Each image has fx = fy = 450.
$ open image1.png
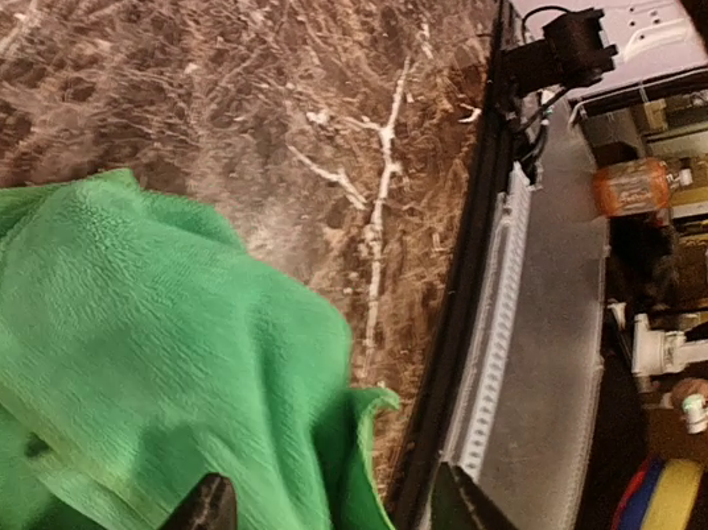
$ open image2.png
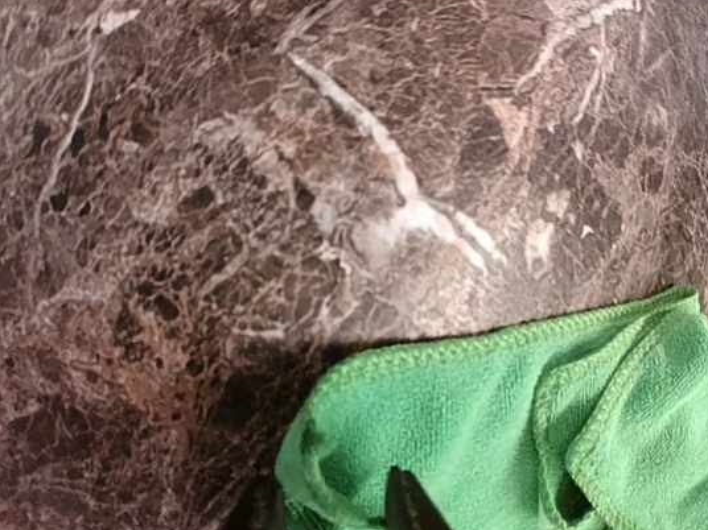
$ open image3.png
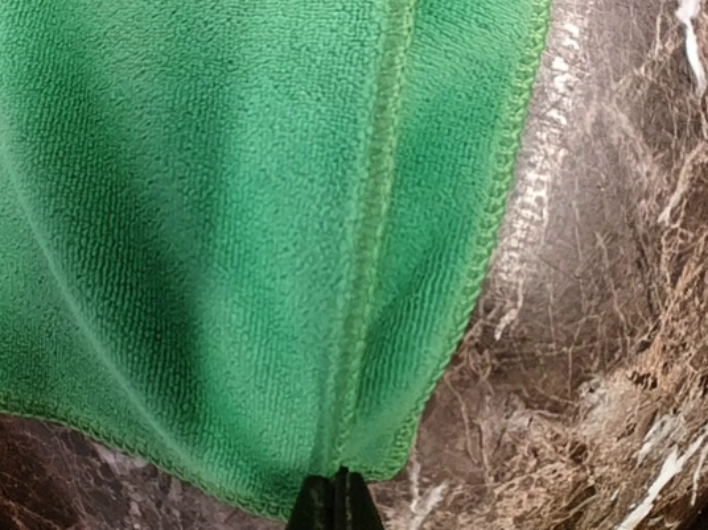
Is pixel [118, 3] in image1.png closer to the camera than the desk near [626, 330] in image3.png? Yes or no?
No.
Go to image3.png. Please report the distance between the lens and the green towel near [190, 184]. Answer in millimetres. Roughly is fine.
85 mm.
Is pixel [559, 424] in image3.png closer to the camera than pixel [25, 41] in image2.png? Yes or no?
No.
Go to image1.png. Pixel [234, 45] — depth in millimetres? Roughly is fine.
243 mm.
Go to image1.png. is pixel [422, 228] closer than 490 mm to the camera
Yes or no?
Yes.
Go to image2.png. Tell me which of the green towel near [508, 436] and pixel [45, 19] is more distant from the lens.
The green towel near [508, 436].
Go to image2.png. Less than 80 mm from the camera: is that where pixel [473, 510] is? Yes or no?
No.
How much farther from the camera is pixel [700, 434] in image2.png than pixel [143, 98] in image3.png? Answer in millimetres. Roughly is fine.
45 mm.
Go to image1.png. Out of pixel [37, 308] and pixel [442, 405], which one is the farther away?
Pixel [442, 405].
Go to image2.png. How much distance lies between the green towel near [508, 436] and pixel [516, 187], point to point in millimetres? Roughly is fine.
69 mm.
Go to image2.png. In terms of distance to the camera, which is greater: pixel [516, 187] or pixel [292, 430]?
Pixel [516, 187].
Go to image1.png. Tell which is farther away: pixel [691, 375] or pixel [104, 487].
Pixel [691, 375].
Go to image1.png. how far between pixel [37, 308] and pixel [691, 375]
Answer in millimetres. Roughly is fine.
1164 mm.
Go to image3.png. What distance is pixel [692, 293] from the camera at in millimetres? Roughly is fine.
98 mm.
